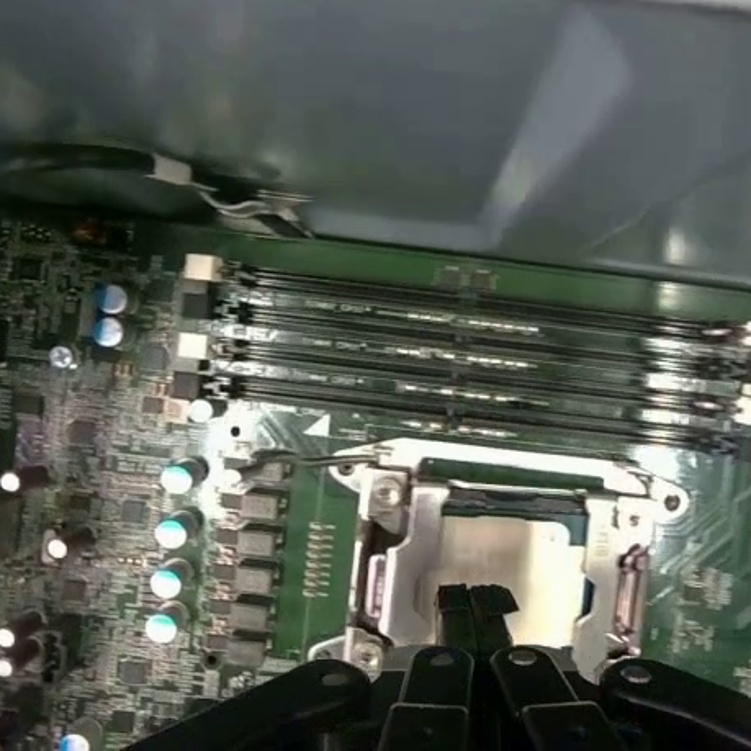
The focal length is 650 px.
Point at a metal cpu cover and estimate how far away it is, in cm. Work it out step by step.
Position in the image: (570, 553)
Edge pixels: (355, 551), (644, 583)
Apparent size = √((644 − 355)² + (583 − 551)²) = 291 px
True size ≈ 8.2 cm
Distance from the camera = focal length × true size / apparent size = 650 × 8.2 / 291 = 18.3 cm
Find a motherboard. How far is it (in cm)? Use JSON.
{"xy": [192, 436], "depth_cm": 18.3}
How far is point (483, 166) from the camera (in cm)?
11.6
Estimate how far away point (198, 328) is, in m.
0.166
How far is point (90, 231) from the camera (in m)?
0.168
